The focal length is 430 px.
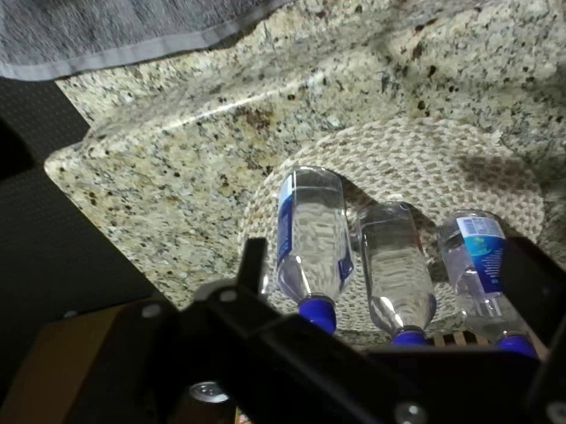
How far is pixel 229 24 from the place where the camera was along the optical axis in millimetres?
465

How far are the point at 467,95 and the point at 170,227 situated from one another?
0.361 m

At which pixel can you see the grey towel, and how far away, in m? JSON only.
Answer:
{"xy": [132, 35], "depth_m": 0.481}

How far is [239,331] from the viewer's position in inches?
3.99

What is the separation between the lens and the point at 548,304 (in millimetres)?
126

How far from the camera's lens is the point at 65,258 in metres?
2.032

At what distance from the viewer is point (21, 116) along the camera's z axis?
157.9cm

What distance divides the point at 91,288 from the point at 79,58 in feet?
6.184

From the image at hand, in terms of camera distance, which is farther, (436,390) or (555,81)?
(555,81)

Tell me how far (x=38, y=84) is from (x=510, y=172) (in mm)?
1537

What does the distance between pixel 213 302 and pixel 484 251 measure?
1.319ft

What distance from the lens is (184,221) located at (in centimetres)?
52.4

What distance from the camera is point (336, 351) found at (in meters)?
0.086

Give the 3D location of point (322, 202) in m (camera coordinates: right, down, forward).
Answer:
(0.039, -0.009, 0.423)

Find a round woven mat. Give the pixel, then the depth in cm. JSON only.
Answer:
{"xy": [398, 146], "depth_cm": 44.0}

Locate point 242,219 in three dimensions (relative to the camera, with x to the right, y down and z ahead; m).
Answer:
(-0.048, 0.009, 0.517)

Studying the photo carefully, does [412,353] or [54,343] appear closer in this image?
[412,353]

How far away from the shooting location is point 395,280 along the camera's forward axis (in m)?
0.422

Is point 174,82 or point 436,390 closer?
point 436,390
